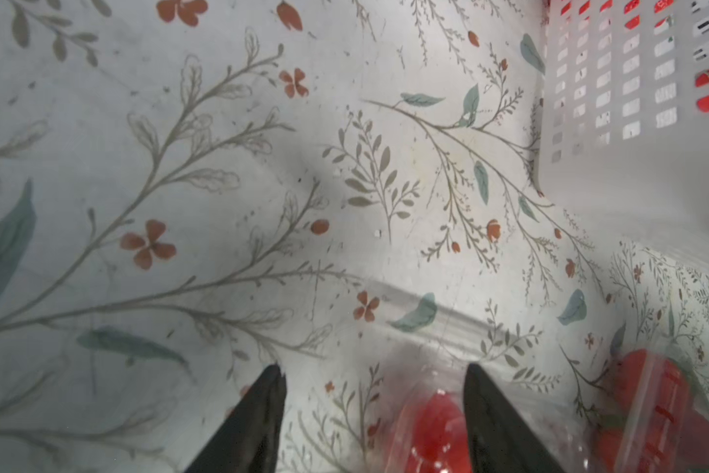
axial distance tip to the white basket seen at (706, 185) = 4.2 cm.
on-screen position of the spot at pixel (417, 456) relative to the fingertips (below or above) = Below.
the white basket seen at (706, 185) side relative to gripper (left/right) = Right.
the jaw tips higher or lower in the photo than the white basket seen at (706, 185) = Lower.
